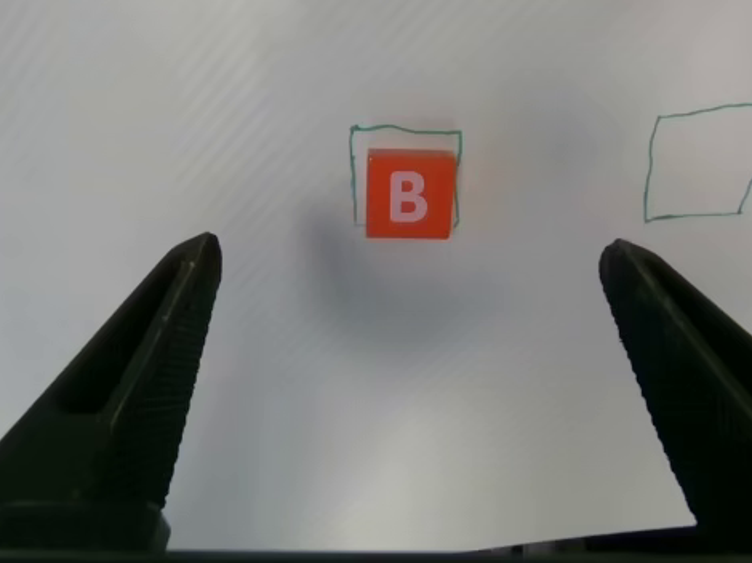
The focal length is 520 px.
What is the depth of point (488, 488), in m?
0.248
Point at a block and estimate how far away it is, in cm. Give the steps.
Position in the image: (410, 173)
Edge pixels: (409, 237), (412, 150)
Span in the image = √((412 − 409)² + (237 − 150)²) = 87 px
Actual span ≈ 3.0 cm
Distance from the camera = focal length × actual span ÷ span in the image = 520 × 3.0 ÷ 87 = 17.9 cm
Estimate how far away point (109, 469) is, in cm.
7.2
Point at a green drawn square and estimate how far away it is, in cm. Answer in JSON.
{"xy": [733, 106], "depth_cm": 18.2}
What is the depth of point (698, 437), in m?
0.084
